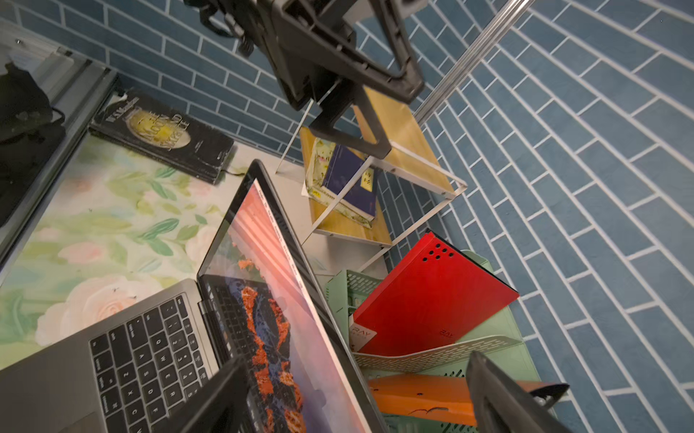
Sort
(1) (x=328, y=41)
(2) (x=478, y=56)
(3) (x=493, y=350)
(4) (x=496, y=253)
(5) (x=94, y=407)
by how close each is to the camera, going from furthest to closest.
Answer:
(2) (x=478, y=56)
(4) (x=496, y=253)
(3) (x=493, y=350)
(5) (x=94, y=407)
(1) (x=328, y=41)

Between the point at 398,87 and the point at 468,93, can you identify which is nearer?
the point at 398,87

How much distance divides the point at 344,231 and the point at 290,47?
377 millimetres

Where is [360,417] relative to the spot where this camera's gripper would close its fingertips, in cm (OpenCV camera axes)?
(0.7, 7.3, 7.0)

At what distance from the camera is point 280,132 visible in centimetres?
73.2

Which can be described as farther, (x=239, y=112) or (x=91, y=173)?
(x=239, y=112)

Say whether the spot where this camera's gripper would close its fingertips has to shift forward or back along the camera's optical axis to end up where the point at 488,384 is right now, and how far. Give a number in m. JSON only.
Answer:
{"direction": "back", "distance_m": 0.017}

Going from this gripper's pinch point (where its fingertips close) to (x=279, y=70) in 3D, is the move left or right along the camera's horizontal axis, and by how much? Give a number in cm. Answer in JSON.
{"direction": "left", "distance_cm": 4.9}

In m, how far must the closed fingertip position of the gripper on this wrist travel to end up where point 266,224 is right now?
0.175

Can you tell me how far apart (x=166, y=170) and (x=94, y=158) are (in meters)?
0.105

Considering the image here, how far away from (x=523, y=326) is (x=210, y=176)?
27.57 inches

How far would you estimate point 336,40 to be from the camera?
0.131 m

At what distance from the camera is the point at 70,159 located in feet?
1.350

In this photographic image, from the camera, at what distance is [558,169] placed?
461mm

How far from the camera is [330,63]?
0.436ft

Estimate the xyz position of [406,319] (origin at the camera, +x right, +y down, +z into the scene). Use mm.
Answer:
(107, 168, 456)

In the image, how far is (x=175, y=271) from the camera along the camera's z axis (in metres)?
0.418

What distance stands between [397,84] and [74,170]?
558 mm

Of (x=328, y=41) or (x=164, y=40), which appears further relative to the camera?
(x=164, y=40)

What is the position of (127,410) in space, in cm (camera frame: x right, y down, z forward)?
(-24.2, 19.0, 26.4)

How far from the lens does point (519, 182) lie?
20.12 inches

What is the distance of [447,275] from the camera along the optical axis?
0.403 m

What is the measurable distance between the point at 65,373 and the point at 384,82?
1.409ft

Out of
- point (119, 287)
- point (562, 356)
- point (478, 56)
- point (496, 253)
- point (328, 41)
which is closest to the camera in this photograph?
point (328, 41)

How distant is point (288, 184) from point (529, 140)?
23.82 inches

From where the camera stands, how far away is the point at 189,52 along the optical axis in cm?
55.0

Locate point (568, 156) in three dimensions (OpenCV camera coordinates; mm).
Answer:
(410, -117, 454)
